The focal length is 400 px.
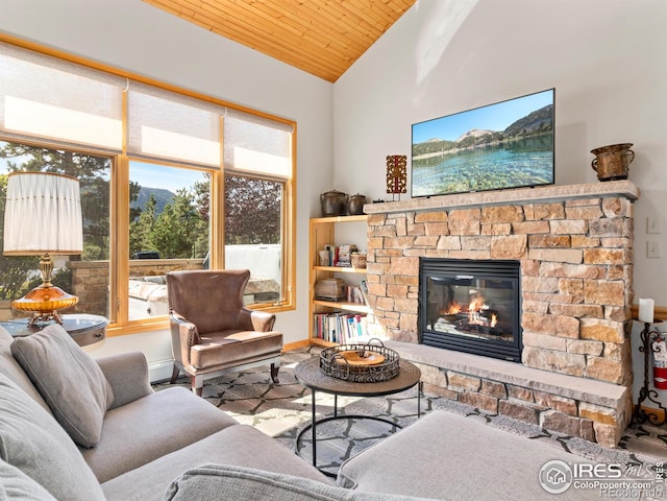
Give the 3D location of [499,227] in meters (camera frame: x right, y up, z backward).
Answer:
(1.27, 0.18, -3.03)

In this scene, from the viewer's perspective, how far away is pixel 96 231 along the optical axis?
3172 millimetres

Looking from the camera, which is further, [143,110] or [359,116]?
[359,116]

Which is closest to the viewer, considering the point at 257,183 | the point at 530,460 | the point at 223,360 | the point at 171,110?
the point at 530,460

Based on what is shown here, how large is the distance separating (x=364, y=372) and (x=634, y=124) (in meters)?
2.63

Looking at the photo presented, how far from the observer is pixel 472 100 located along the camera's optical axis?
3.63m

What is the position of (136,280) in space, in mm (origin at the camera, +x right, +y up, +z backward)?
(-1696, -255, -3396)

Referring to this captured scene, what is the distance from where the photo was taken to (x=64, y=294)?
92.5 inches

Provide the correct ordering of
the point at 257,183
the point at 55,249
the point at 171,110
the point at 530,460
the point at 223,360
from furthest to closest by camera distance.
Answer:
the point at 257,183, the point at 171,110, the point at 223,360, the point at 55,249, the point at 530,460

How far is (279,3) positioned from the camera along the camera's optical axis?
3623mm

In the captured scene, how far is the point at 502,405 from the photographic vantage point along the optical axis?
277 cm

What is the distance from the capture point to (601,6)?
9.62ft

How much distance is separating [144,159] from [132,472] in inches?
108

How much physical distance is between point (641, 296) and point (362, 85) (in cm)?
338

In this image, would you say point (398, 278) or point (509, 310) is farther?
point (398, 278)

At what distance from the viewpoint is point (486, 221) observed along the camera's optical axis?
309 centimetres

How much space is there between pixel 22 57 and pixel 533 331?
161 inches

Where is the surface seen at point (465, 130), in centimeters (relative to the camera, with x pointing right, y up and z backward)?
(111, 101, -334)

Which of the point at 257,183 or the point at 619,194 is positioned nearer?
the point at 619,194

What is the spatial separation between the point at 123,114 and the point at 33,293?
1667 mm

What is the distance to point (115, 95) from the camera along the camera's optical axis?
3.19 m

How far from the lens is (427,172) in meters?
3.60

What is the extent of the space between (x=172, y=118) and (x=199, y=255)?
1259mm
